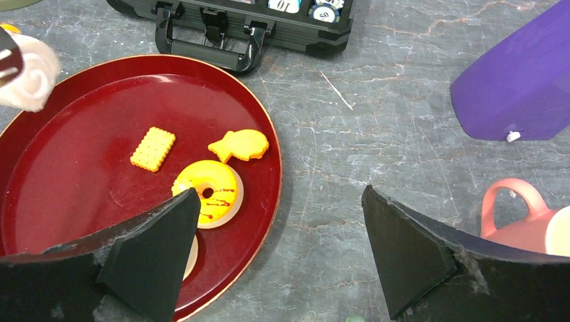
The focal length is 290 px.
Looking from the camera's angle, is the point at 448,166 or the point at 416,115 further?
the point at 416,115

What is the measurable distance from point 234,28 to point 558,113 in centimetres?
37.4

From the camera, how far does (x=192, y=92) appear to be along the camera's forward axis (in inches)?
14.00

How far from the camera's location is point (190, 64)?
348 mm

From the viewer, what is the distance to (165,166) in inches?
12.48

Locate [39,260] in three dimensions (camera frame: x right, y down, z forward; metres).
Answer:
(-0.048, 0.019, 0.057)

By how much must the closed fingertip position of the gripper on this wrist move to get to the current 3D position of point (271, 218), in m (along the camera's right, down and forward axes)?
(-0.009, 0.036, 0.125)

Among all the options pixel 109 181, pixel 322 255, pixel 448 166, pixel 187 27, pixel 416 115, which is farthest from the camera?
pixel 187 27

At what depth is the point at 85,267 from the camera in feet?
0.208

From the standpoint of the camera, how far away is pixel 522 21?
426 millimetres

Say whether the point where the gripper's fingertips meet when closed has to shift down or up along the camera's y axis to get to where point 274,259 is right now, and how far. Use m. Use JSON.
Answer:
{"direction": "down", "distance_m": 0.079}

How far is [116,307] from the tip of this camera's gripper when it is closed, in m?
0.088

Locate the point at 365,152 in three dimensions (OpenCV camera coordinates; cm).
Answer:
(9.4, -1.1, 33.4)

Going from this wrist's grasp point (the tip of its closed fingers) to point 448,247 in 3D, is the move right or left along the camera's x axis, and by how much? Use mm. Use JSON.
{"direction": "right", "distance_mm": 45}

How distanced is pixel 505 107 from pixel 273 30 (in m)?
0.267

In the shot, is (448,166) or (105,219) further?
(448,166)

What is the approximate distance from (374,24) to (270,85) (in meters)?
0.184

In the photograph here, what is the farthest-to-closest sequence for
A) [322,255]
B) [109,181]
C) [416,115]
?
[416,115] > [109,181] > [322,255]

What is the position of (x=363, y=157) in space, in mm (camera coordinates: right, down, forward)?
(91, -5, 331)

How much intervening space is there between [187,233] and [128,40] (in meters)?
0.368

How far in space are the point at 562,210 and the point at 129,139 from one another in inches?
15.77

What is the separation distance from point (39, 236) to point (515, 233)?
43.5 centimetres

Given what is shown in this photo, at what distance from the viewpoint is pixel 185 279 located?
0.864ft

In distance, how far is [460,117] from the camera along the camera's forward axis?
0.350 metres

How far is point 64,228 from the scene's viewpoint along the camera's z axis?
0.289 metres

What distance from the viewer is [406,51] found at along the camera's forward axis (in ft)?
1.301

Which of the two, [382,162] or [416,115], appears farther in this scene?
[416,115]
